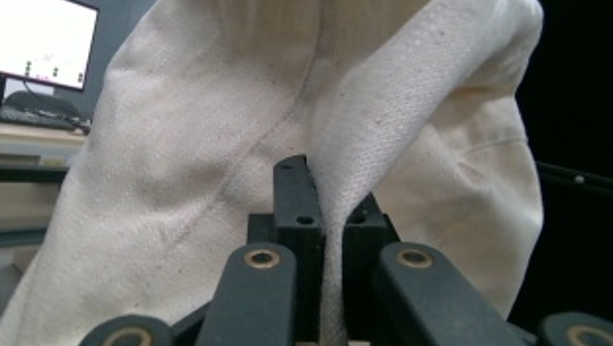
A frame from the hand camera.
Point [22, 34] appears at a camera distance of 61 in.
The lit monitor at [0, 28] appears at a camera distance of 58 in.
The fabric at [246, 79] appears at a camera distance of 7 in.
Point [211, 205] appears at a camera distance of 6 in.
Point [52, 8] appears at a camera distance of 63 in.
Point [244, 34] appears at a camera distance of 7 in.
